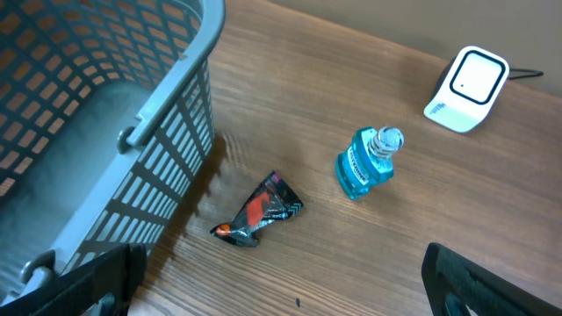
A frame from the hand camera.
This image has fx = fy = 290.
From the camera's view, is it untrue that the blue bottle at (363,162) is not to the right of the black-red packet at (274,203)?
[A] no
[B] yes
B

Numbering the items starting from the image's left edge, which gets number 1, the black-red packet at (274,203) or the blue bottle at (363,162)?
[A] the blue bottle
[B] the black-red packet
B

